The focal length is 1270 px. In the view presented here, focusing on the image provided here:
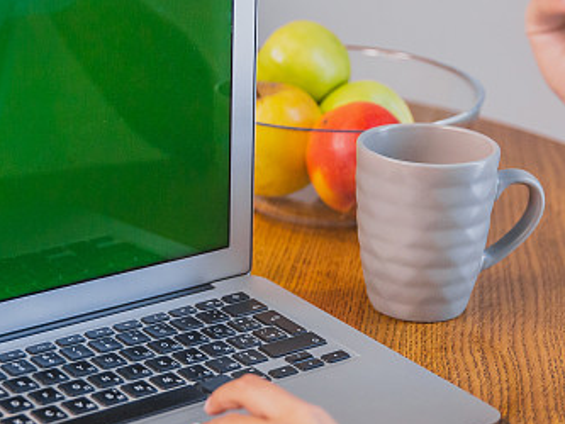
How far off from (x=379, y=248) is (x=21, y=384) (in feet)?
1.03

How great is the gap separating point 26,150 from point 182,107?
136 mm

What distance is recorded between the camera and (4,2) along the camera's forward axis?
0.88 metres

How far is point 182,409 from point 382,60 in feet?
2.32

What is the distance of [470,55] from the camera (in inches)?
106

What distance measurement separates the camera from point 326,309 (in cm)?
103

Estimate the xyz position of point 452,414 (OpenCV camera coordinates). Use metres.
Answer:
(0.11, 0.13, 0.85)

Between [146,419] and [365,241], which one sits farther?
[365,241]

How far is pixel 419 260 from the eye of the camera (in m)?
1.00

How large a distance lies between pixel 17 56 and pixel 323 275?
13.7 inches

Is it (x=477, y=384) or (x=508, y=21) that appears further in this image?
(x=508, y=21)

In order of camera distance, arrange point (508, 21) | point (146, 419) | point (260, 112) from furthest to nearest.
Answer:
point (508, 21)
point (260, 112)
point (146, 419)

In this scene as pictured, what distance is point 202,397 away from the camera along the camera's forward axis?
0.85 meters

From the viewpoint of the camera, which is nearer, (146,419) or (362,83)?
(146,419)

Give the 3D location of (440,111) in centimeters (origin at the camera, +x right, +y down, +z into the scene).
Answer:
(17, -11, 142)

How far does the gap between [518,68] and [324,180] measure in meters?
1.60

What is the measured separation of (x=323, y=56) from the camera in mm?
1300

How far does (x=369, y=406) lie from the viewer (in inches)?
33.6

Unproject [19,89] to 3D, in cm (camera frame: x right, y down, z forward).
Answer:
(-19, -9, 90)

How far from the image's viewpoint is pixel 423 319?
1025mm

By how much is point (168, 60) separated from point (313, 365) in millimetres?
257

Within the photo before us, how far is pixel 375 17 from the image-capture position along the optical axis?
8.82 ft

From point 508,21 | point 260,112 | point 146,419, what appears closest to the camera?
point 146,419
